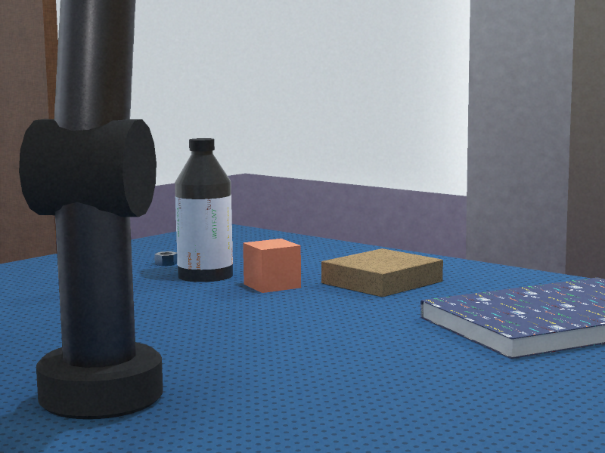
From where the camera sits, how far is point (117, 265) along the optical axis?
75.7cm

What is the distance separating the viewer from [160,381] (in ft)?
2.584

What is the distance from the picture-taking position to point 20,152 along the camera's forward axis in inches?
28.95

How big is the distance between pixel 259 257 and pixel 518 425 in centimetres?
46.4

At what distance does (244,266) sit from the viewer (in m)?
1.171

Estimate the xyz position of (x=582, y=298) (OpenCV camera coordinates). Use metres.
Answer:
(0.283, 0.073, 1.017)

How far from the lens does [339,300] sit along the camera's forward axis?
1.095 m

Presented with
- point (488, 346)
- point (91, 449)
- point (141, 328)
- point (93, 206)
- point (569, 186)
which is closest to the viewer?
point (91, 449)

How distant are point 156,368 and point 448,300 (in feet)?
1.168

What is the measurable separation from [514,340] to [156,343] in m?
0.329

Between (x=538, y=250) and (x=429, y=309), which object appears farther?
(x=538, y=250)

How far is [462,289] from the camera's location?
1.140 m

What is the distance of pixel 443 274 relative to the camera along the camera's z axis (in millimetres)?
1217

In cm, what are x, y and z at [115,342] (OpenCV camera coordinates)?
(-14.2, 8.8, 76.4)

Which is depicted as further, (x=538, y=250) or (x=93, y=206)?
(x=538, y=250)

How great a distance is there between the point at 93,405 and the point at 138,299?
37.1cm

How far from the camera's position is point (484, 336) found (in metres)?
0.924
